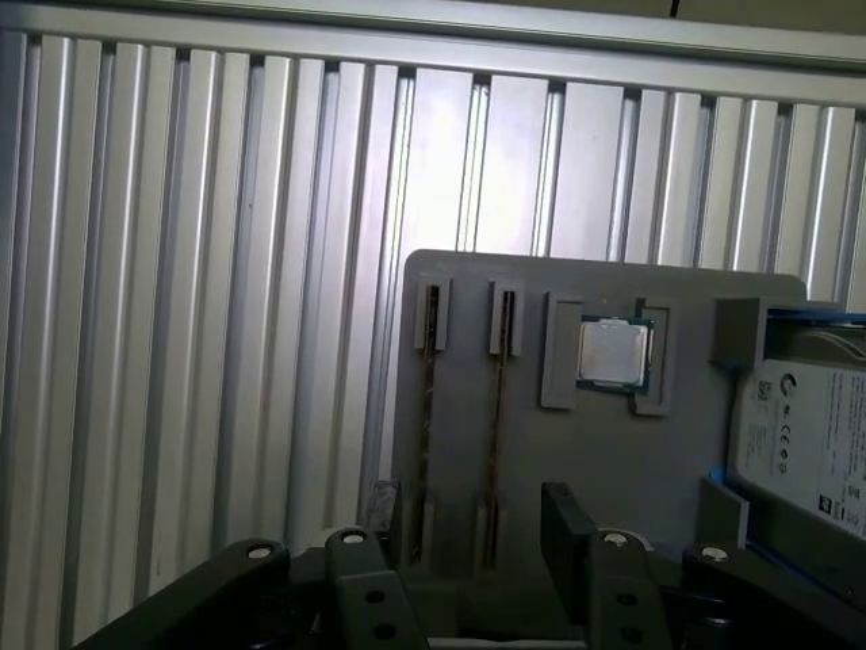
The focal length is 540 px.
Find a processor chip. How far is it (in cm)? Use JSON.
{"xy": [610, 351], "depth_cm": 26.3}
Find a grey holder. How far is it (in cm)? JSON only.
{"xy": [609, 467], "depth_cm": 27.4}
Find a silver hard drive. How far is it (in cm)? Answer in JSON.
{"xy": [811, 434], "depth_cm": 21.2}
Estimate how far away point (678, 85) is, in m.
0.273
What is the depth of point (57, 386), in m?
0.285
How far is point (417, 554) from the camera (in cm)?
26.0
